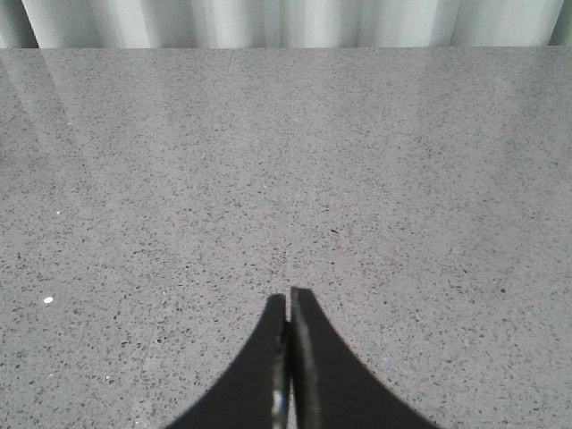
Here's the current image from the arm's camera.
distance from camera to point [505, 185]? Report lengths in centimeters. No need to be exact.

39 cm.

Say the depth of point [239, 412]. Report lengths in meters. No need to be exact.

0.06 m.

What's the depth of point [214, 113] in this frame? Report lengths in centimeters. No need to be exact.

49 cm.

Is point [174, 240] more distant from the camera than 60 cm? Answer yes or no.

No.

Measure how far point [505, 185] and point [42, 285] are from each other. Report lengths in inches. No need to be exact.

15 in.

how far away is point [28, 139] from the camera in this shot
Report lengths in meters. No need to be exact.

0.46 m.

